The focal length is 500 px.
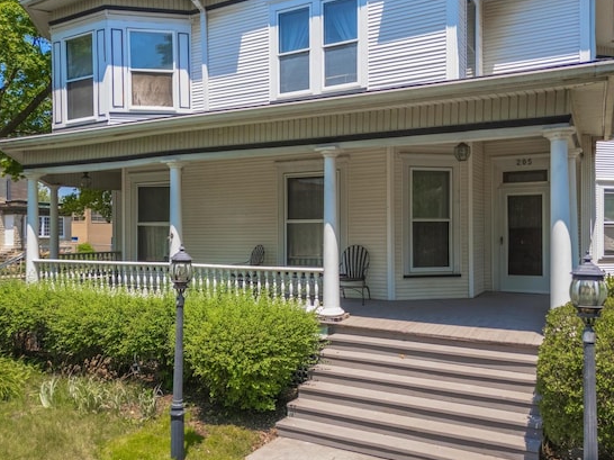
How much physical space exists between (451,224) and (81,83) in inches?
338

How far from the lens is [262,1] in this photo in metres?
10.2

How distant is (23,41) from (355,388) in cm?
1562

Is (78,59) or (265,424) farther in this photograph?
(78,59)

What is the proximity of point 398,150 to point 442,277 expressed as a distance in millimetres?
2413

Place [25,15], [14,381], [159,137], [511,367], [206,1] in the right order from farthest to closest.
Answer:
1. [25,15]
2. [206,1]
3. [159,137]
4. [14,381]
5. [511,367]

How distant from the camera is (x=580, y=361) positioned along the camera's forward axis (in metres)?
3.86

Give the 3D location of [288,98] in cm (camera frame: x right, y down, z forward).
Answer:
(-36, -255, 975)

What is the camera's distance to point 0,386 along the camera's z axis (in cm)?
662

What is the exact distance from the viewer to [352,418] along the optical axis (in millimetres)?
5202

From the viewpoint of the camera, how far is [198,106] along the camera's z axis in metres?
11.0

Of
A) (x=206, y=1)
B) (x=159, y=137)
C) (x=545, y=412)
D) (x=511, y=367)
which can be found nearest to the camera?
(x=545, y=412)

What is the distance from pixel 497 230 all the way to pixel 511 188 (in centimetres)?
86

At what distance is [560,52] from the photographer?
29.1 feet

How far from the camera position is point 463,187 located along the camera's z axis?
9.05 meters

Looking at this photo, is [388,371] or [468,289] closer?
[388,371]

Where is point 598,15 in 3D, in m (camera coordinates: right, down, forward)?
(6.27, -4.61, 10.67)

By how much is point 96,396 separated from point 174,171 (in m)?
3.97

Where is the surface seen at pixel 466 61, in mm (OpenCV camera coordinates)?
(2831, -2998, 8874)

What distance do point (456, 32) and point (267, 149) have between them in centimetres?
380

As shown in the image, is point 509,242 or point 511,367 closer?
point 511,367

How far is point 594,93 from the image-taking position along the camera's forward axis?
18.4 feet

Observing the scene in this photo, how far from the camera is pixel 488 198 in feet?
32.4
